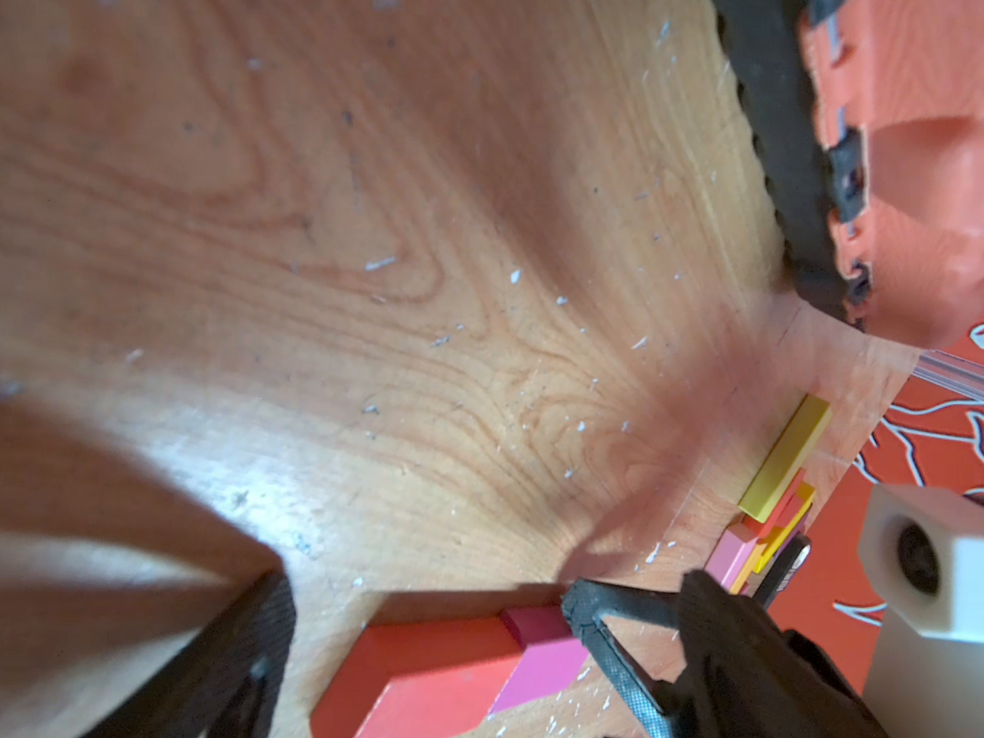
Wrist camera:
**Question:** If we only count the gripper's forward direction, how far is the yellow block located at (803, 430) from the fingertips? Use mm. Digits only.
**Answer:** 182

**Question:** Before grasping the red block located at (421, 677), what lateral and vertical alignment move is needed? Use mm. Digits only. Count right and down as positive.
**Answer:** [-15, +38]

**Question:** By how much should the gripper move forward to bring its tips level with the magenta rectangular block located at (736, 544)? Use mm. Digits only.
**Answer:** 156

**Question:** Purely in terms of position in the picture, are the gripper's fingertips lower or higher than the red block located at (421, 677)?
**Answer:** higher

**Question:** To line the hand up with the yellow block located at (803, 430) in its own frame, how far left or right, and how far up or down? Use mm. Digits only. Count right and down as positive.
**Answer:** [+219, +101]

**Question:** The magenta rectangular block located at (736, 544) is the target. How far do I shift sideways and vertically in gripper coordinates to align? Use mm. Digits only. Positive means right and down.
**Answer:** [+179, +173]

